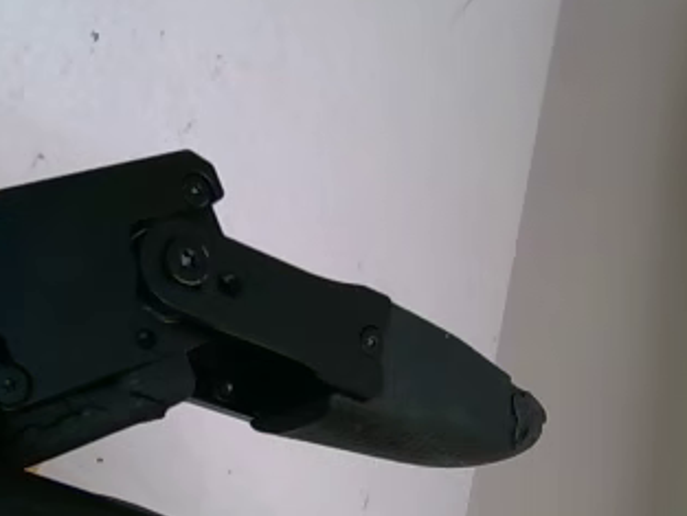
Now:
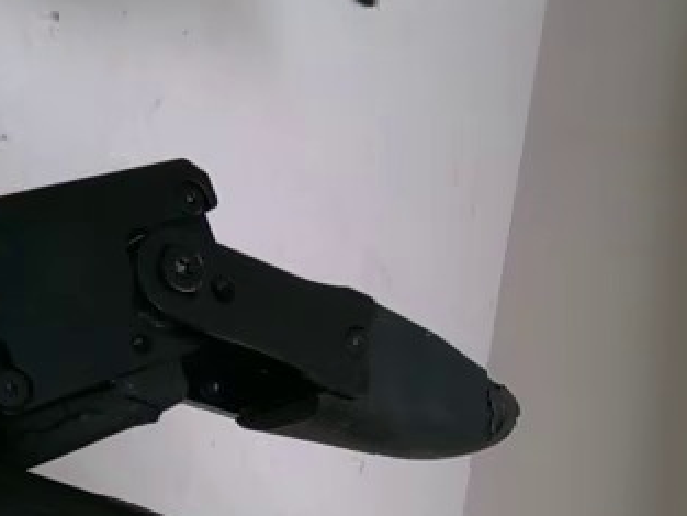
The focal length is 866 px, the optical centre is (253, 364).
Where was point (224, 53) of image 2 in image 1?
[254, 80]
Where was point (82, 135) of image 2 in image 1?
[115, 157]
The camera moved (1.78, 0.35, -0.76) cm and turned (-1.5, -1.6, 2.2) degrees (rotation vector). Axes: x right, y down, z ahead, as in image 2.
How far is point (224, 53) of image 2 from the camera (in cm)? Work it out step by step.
Match in image 1: (254, 80)
Lens distortion: small
Without the rotation = (254, 80) rotated by (1.5, 1.6, -2.2) degrees = (267, 54)
Disparity in x = 267 − 224 = 43 px
Pixels from centre = 267 − 253 = 14 px
Depth = (focal length × move right − pixels from centre × move ahead) / disparity = (866 × 1.78 − 14 × (-0.76)) / 43 = (1541.48 − (-10.64)) / 43 = 1552.12 / 43 = 36.1 cm
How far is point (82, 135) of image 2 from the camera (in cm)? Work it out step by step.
Match in image 1: (115, 157)
Lens distortion: small
Without the rotation = (115, 157) rotated by (1.5, 1.6, -2.2) degrees = (131, 139)
Disparity in x = 131 − 82 = 49 px
Pixels from centre = 131 − 253 = -122 px
Depth = (focal length × move right − pixels from centre × move ahead) / disparity = (866 × 1.78 − (-122) × (-0.76)) / 49 = (1541.48 − 92.72) / 49 = 1448.76 / 49 = 29.6 cm
